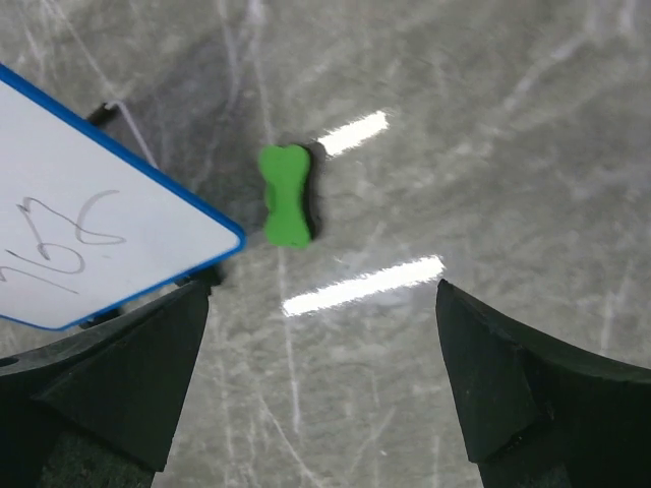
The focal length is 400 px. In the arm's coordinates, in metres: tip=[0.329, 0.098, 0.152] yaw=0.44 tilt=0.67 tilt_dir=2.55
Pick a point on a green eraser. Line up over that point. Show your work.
Green eraser: pixel (283, 165)
Where the gripper would land: (406, 208)
Error right in the picture ~ -0.082 m
Error up in the picture ~ 0.028 m
Picture right, in the arm's axes = (cos(yaw), sin(yaw)) = (cos(0.44), sin(0.44)) = (0.905, 0.426)
Picture up, in the arm's axes = (-sin(yaw), cos(yaw)) = (-0.426, 0.905)
Move = error right * picture right + error up * picture up = -0.082 * (0.905, 0.426) + 0.028 * (-0.426, 0.905) = (-0.086, -0.010) m
New position = tip + move = (0.329, 0.098) + (-0.086, -0.010) = (0.243, 0.088) m
Distance to move = sqrt((-0.086)**2 + (-0.010)**2) = 0.087 m
Lined up to begin with (within 0.02 m)? 0.087 >= 0.02, so no
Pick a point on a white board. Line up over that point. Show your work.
White board: pixel (100, 229)
Where the gripper would land: (406, 208)
Error right in the picture ~ -0.202 m
Error up in the picture ~ -0.016 m
Picture right, in the arm's axes = (cos(yaw), sin(yaw)) = (cos(0.44), sin(0.44)) = (0.905, 0.426)
Picture up, in the arm's axes = (-sin(yaw), cos(yaw)) = (-0.426, 0.905)
Move = error right * picture right + error up * picture up = -0.202 * (0.905, 0.426) + (-0.016) * (-0.426, 0.905) = (-0.176, -0.101) m
New position = tip + move = (0.329, 0.098) + (-0.176, -0.101) = (0.153, -0.003) m
Distance to move = sqrt((-0.176)**2 + (-0.101)**2) = 0.203 m
Lined up to begin with (within 0.02 m)? 0.203 >= 0.02, so no
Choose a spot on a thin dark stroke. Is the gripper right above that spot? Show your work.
Thin dark stroke: pixel (3, 279)
Where the gripper would land: (406, 208)
Error right in the picture ~ -0.326 m
Error up in the picture ~ -0.073 m
Picture right, in the arm's axes = (cos(yaw), sin(yaw)) = (cos(0.44), sin(0.44)) = (0.905, 0.426)
Picture up, in the arm's axes = (-sin(yaw), cos(yaw)) = (-0.426, 0.905)
Move = error right * picture right + error up * picture up = -0.326 * (0.905, 0.426) + (-0.073) * (-0.426, 0.905) = (-0.264, -0.205) m
New position = tip + move = (0.329, 0.098) + (-0.264, -0.205) = (0.065, -0.107) m
Distance to move = sqrt((-0.264)**2 + (-0.205)**2) = 0.334 m
Lined up (within 0.02 m)? 0.334 >= 0.02, so no
